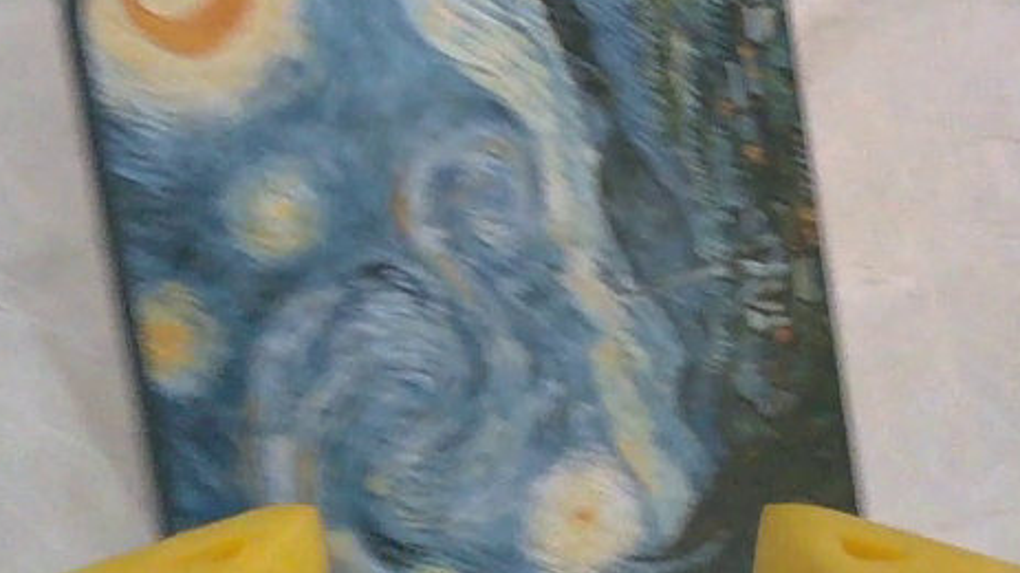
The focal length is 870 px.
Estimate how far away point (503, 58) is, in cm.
15.1
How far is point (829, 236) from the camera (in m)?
0.259
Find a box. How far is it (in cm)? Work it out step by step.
Pixel: (457, 267)
Endpoints: (136, 378), (823, 281)
Size in the image = √((823 − 136)² + (378 − 281)²) = 694 px
Real size ≈ 12.5 cm
Distance from the camera = focal length × real size ÷ size in the image = 870 × 12.5 ÷ 694 = 15.7 cm
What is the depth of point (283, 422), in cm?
14.0
